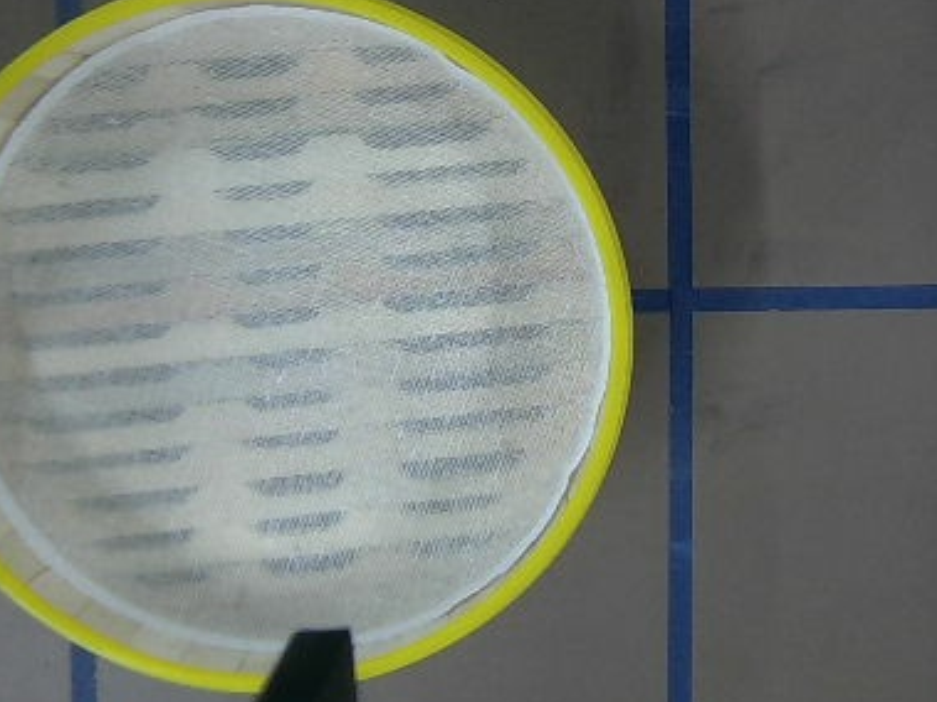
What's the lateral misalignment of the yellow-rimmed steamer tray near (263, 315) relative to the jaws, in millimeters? left: 139 mm
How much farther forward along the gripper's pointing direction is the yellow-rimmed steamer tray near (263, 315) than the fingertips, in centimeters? 25.4 cm
